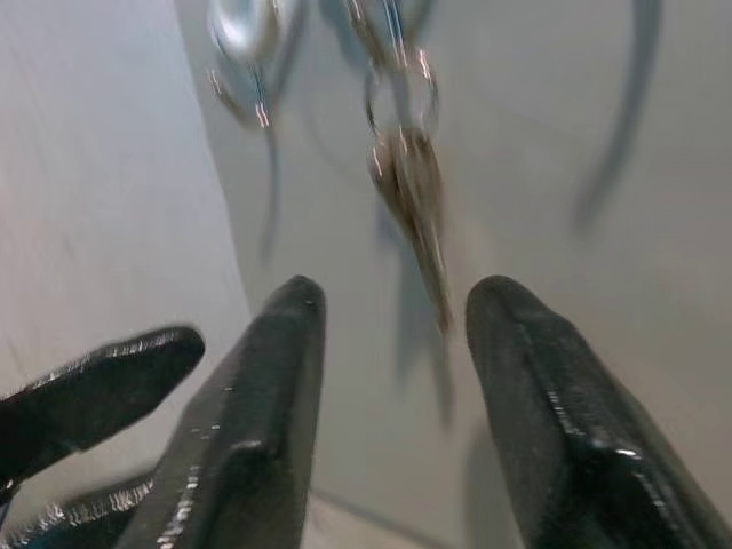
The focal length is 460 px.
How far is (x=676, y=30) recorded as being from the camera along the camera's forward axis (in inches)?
3.32

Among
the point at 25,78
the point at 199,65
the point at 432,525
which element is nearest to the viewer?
the point at 432,525

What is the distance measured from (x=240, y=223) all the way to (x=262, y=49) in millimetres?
70

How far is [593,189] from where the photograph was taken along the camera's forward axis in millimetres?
100

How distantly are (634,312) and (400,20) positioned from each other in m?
0.091

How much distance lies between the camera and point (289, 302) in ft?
0.291

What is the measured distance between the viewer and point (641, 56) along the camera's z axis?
0.291ft

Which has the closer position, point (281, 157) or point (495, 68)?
point (495, 68)

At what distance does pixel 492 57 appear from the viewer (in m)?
0.107

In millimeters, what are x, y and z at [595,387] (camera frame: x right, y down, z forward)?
(31, 16, 64)

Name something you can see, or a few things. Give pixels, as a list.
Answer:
- ring [370, 105]

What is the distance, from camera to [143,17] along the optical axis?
0.212 meters

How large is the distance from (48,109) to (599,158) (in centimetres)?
38.6

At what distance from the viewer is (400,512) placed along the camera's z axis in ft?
0.565

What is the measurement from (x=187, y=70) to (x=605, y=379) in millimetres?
198

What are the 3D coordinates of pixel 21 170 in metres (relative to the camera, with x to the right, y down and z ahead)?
(-0.329, -0.093, 0.439)

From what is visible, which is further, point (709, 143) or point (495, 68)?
point (495, 68)

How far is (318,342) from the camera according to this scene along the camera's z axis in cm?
8.8
